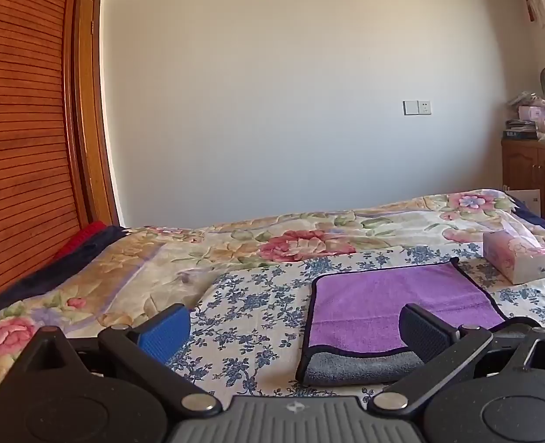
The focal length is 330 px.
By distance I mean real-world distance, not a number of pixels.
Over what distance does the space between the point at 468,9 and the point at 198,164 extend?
1962mm

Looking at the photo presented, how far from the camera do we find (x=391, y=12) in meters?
1.52

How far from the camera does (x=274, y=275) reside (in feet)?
2.16

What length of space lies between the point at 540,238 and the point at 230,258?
83.4 centimetres

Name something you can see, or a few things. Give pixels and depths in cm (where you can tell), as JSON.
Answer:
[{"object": "purple towel", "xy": [385, 309], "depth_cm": 44.4}, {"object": "wooden headboard", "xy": [1, 147]}, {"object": "tissue box", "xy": [516, 256], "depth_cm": 42.2}, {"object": "blue-flowered cloth", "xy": [250, 313], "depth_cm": 50.7}]

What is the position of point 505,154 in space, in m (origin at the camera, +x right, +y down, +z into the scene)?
(1.416, -0.428, 1.584)

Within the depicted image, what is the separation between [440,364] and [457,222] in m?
0.94

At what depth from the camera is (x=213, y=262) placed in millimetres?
847

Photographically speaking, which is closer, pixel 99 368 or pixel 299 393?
pixel 99 368

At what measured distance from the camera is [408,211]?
99.9cm

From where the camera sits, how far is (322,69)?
5.454 ft

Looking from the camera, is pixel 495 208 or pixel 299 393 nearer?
pixel 299 393

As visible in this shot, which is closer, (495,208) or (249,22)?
(495,208)

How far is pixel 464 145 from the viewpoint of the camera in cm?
165.6

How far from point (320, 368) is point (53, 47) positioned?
112.2cm

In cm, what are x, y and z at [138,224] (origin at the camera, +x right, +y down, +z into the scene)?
(-87.9, 1.3, 200.0)

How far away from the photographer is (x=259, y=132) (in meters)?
1.79

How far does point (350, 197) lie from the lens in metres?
1.82
